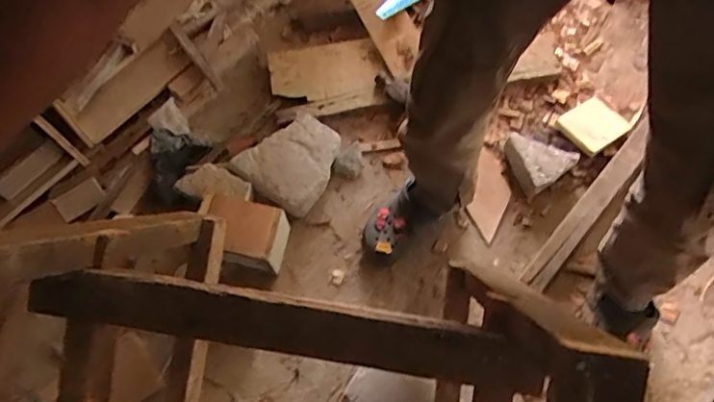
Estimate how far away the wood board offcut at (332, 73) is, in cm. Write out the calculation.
Edges: (269, 79), (382, 62)
Real span ≈ 26.0 cm
Span in the image = √((382 − 269)² + (79 − 62)²) = 114 px
Focal length ≈ 560 px
Depth = focal length × real span / span in the image = 560 × 26.0 / 114 = 127.7 cm
